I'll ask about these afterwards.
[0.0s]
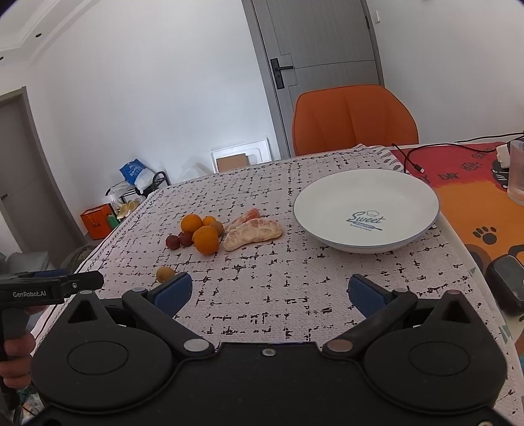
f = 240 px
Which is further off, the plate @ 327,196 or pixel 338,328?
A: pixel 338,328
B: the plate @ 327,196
B
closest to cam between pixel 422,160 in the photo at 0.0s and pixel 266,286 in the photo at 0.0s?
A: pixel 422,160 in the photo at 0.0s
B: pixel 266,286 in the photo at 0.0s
B
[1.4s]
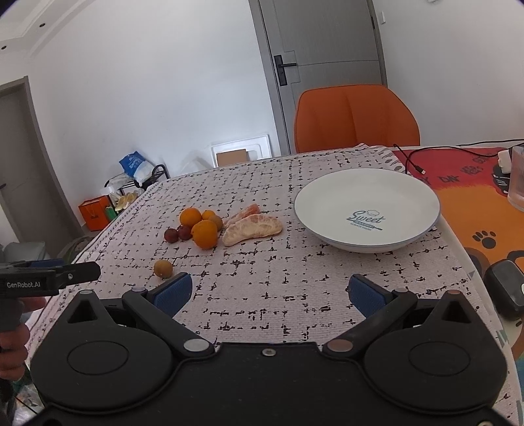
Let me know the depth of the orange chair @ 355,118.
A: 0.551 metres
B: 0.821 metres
B
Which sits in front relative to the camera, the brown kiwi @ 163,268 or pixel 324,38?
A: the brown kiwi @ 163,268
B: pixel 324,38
A
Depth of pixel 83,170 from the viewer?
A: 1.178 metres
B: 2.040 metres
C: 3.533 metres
B
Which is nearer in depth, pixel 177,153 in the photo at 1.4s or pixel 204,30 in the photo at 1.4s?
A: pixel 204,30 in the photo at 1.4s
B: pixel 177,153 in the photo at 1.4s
A
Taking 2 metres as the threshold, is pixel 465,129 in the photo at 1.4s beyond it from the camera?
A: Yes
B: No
B
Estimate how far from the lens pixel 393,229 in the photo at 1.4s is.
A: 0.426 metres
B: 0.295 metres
B
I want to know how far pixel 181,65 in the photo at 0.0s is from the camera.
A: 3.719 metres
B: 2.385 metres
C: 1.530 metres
C
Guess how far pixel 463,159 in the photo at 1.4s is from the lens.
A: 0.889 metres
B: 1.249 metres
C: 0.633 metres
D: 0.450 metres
D
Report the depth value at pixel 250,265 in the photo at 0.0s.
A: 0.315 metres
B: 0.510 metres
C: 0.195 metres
A
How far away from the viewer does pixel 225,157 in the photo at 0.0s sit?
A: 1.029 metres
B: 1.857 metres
B
